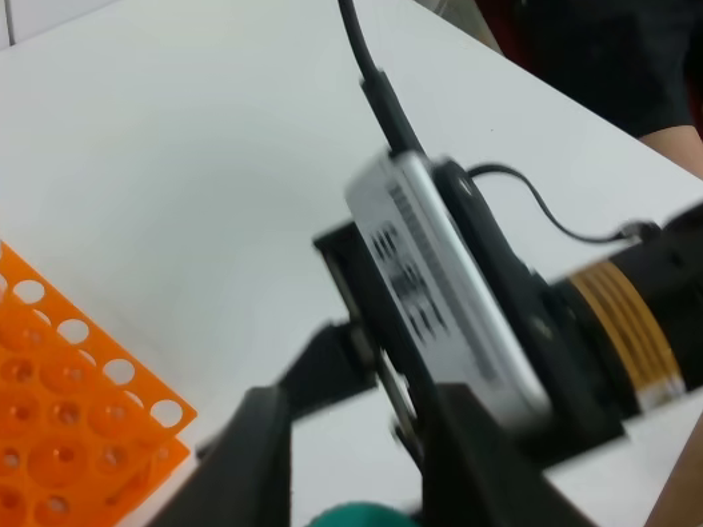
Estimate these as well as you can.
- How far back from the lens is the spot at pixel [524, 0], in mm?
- about 1010 millimeters
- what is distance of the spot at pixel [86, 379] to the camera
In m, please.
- about 0.431 meters
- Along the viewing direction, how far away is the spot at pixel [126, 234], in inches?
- about 19.8 inches
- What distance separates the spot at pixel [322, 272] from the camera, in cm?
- about 52.4 centimeters
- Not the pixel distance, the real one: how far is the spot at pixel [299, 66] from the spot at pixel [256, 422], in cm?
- about 57.0 centimeters
